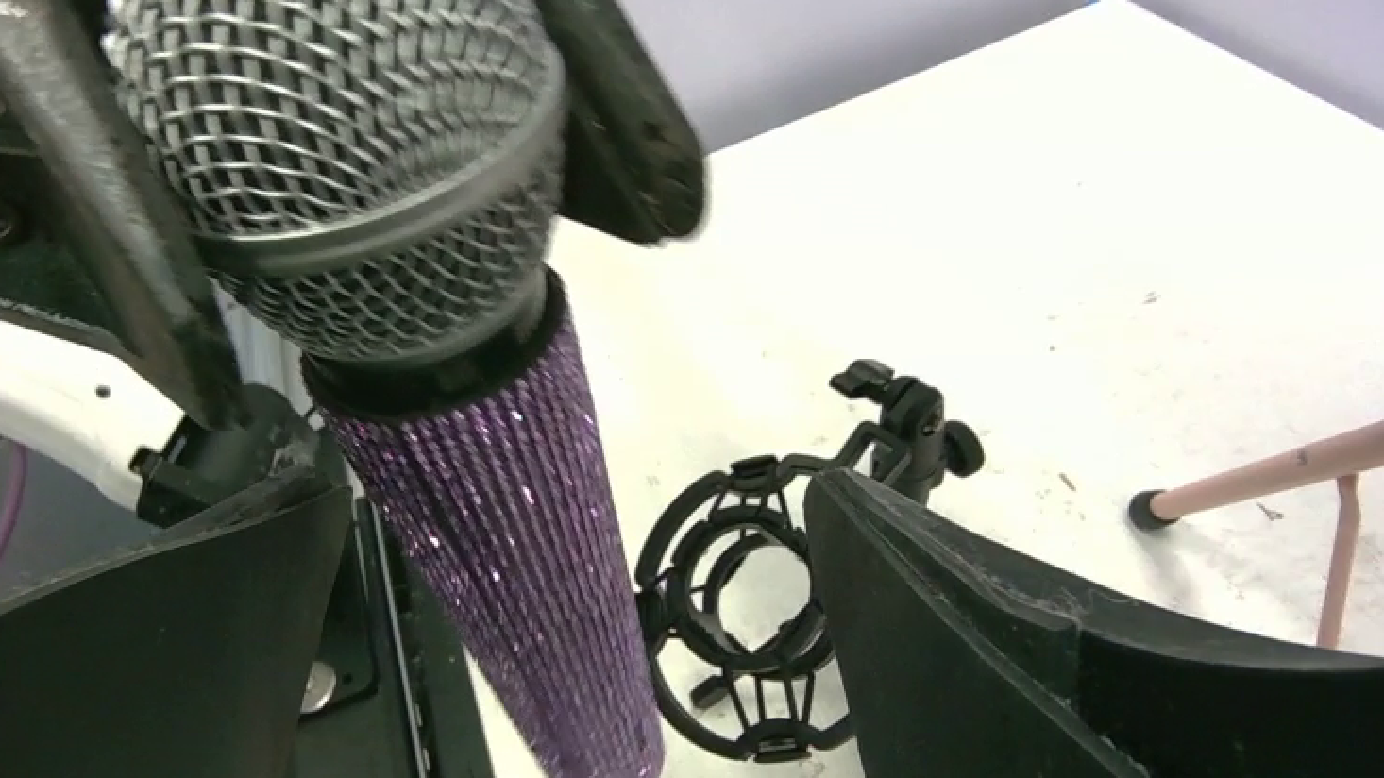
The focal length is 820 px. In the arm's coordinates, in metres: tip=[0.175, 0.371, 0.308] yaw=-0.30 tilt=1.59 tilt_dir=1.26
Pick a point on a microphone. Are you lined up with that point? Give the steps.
Microphone: pixel (342, 74)
Spot straight below the gripper: (572, 484)
Offset right in the picture ~ -0.002 m
Offset up in the picture ~ -0.011 m, after correcting for the viewing angle (in raw pixels, the point is above the landing spot)
Picture right, in the arm's axes = (cos(yaw), sin(yaw)) = (cos(-0.30), sin(-0.30)) = (0.955, -0.296)
Picture up, in the arm's axes = (-sin(yaw), cos(yaw)) = (0.296, 0.955)
Move = offset right * picture right + offset up * picture up = -0.002 * (0.955, -0.296) + (-0.011) * (0.296, 0.955) = (-0.005, -0.010) m
Target = tip + move = (0.175, 0.371) + (-0.005, -0.010) = (0.170, 0.361) m
Distance to move = sqrt((-0.005)**2 + (-0.010)**2) = 0.011 m
Lined up (within 0.02 m)? 0.011 < 0.02, so yes
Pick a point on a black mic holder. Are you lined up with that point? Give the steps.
Black mic holder: pixel (926, 446)
Spot straight below the gripper: (572, 484)
Offset right in the picture ~ 0.095 m
Offset up in the picture ~ 0.084 m
Picture right, in the arm's axes = (cos(yaw), sin(yaw)) = (cos(-0.30), sin(-0.30)) = (0.955, -0.296)
Picture up, in the arm's axes = (-sin(yaw), cos(yaw)) = (0.296, 0.955)
Move = offset right * picture right + offset up * picture up = 0.095 * (0.955, -0.296) + 0.084 * (0.296, 0.955) = (0.116, 0.052) m
Target = tip + move = (0.175, 0.371) + (0.116, 0.052) = (0.291, 0.423) m
Distance to move = sqrt(0.116**2 + 0.052**2) = 0.127 m
Lined up (within 0.02 m)? 0.127 >= 0.02, so no
